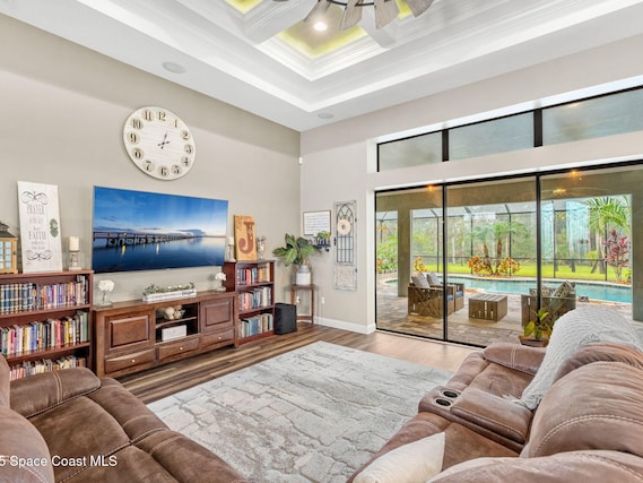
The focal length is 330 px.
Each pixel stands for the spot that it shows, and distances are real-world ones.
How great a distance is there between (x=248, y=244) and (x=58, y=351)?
262 centimetres

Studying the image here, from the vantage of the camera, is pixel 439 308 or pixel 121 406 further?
pixel 439 308

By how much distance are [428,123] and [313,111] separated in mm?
1760

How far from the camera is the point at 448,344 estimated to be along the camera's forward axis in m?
4.59

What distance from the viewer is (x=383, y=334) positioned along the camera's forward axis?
5156mm

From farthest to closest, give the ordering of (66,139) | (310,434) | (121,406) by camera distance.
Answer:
(66,139), (310,434), (121,406)

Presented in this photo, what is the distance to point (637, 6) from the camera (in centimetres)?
282

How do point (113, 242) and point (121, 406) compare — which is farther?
point (113, 242)

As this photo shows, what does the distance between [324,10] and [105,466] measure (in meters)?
3.43

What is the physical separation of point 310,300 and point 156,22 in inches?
176

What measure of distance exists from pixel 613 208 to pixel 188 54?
5002mm

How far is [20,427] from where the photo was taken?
2.52 feet

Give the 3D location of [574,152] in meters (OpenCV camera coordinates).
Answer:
(2.80, -0.98, 3.58)

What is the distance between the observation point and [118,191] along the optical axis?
3667mm

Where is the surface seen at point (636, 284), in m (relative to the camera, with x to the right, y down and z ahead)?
(3.44, 0.47, 3.53)

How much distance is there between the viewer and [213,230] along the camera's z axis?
181 inches

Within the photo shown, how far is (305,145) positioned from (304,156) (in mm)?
208

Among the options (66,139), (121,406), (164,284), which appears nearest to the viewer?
(121,406)

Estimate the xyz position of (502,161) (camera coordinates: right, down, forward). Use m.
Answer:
(2.26, -1.00, 4.06)

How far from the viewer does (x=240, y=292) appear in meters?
4.91

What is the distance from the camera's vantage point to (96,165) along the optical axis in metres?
3.67

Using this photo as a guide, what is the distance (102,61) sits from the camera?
3695 mm

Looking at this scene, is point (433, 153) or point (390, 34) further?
point (433, 153)
